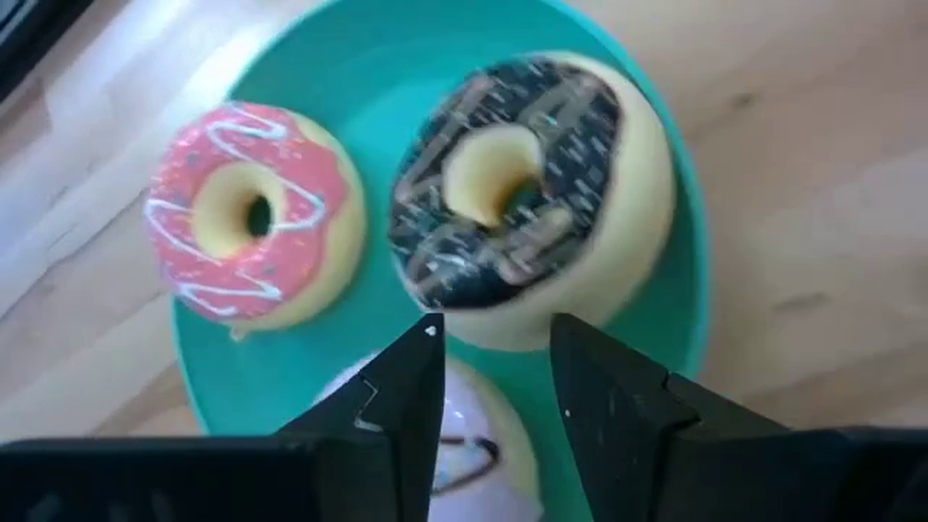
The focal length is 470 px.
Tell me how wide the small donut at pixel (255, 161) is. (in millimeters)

Probably around 80 millimeters.

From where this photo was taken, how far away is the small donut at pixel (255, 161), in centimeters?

The depth is 16.1 centimeters.

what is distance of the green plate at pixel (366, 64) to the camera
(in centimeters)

It's 17.7 centimeters away.

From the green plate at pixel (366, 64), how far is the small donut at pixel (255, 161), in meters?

Somewhere around 0.055 meters.

